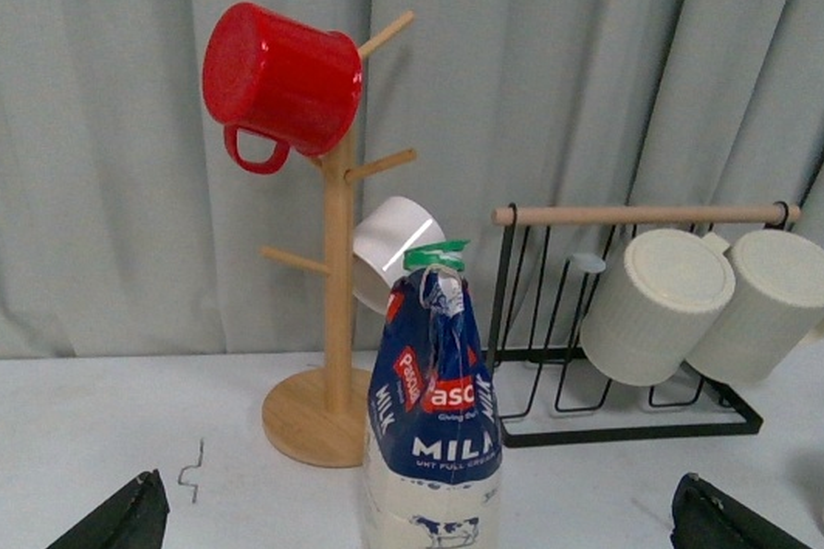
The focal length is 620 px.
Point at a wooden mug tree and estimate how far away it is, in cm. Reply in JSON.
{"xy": [315, 408], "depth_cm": 52.0}
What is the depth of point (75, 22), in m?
0.416
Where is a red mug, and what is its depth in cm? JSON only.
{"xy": [281, 78], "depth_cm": 32.9}
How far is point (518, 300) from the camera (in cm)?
56.8
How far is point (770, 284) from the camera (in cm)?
42.1
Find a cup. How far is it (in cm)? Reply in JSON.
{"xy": [659, 298], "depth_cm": 40.9}
